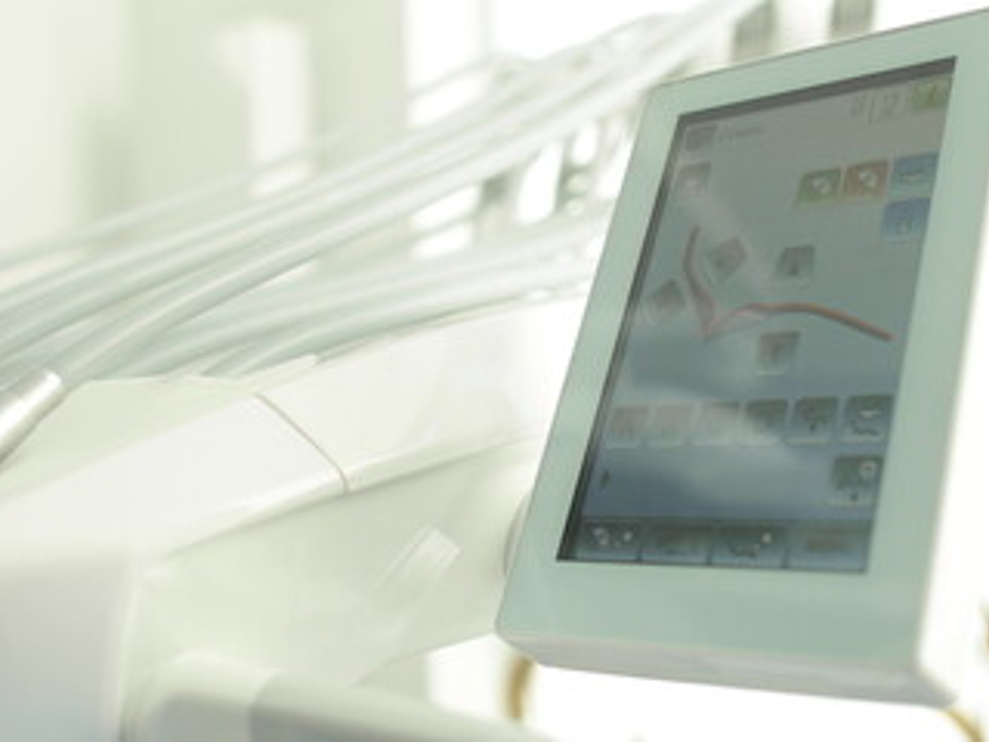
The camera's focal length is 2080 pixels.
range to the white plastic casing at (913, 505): 517 mm
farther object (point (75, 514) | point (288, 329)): point (288, 329)
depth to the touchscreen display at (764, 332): 572 mm
